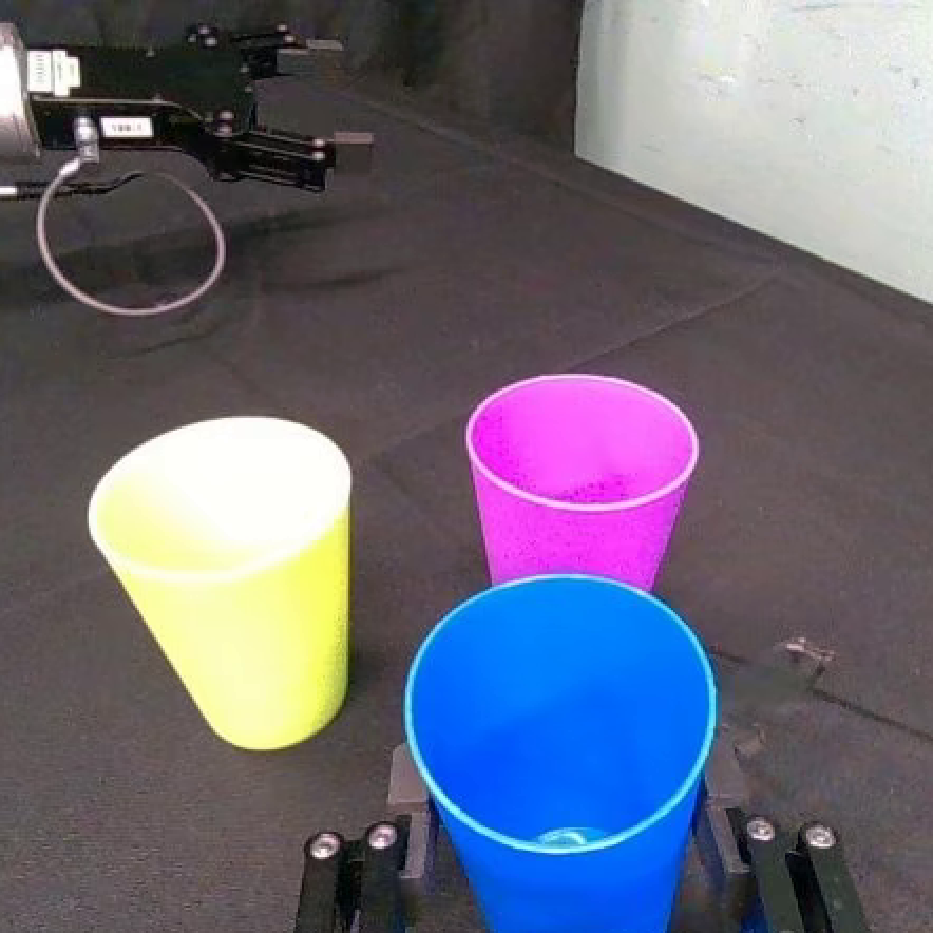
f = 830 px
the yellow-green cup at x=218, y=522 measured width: 54 mm
